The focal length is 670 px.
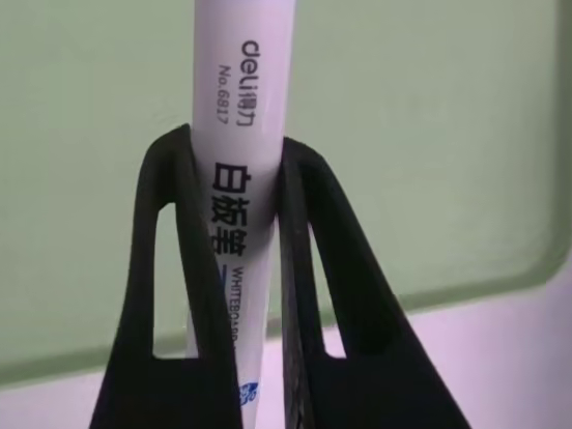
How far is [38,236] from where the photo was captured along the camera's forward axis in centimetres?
29.6

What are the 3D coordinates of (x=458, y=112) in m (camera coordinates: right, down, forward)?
(0.096, -0.059, 0.396)

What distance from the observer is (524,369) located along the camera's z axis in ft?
1.484

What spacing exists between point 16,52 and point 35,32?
13mm

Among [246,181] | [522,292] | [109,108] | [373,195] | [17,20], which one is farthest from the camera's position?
[522,292]

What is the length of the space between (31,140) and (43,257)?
0.179 feet

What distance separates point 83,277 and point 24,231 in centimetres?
3.6

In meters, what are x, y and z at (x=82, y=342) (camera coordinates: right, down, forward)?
(-0.098, 0.062, 0.314)

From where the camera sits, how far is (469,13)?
0.390 m

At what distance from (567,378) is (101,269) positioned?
12.62 inches

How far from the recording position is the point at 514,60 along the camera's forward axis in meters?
0.410

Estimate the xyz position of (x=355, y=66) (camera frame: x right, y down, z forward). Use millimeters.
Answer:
(36, -79, 361)

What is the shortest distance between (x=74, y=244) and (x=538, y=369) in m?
0.310

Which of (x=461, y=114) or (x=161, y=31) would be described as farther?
(x=461, y=114)

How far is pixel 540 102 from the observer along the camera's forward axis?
16.66 inches

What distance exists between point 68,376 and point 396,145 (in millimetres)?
211

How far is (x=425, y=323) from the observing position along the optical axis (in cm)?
41.0

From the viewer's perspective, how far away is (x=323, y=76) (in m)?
0.353

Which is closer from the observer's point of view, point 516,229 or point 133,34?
point 133,34

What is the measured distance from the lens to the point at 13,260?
29.2cm

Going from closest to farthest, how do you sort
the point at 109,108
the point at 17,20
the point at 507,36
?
1. the point at 17,20
2. the point at 109,108
3. the point at 507,36

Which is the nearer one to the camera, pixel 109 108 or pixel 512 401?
pixel 109 108

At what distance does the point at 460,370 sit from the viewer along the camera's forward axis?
16.85 inches
